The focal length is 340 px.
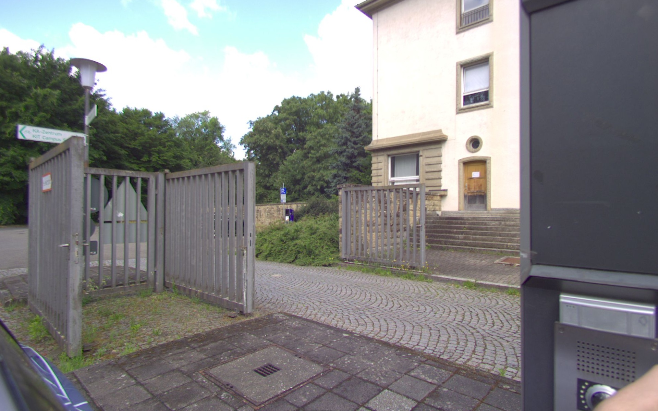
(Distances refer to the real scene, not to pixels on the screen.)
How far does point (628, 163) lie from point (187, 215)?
536 inches

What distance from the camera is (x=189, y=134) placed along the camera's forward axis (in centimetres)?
6899

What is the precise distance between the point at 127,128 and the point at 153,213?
51.0 meters

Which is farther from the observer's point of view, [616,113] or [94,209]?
[94,209]

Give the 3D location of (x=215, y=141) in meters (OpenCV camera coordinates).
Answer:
(-21.91, -12.39, 69.19)

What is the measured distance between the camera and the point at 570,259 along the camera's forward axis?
9.36m

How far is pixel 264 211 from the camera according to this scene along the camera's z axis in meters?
29.6

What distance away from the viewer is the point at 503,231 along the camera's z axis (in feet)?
38.1

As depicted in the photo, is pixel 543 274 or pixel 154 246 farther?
pixel 543 274

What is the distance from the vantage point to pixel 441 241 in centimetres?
1216

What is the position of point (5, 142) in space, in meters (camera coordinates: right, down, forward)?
(-33.89, -6.38, 36.38)

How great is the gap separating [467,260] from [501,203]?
525 cm

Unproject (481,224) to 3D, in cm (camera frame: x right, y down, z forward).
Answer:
(568, 71, 1233)

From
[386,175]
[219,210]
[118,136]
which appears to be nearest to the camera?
[219,210]

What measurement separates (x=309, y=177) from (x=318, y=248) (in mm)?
28390

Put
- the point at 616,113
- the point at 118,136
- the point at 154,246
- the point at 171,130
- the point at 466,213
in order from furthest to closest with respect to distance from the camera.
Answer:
1. the point at 171,130
2. the point at 118,136
3. the point at 466,213
4. the point at 616,113
5. the point at 154,246

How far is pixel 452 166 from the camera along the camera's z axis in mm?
15226

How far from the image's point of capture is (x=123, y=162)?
48070 mm

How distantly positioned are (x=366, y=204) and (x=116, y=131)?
47.5 m

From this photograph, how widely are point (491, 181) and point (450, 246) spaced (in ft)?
13.6

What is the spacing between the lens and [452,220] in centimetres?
1331

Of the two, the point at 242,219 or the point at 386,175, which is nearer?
the point at 242,219

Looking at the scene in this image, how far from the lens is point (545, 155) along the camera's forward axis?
13.5 m
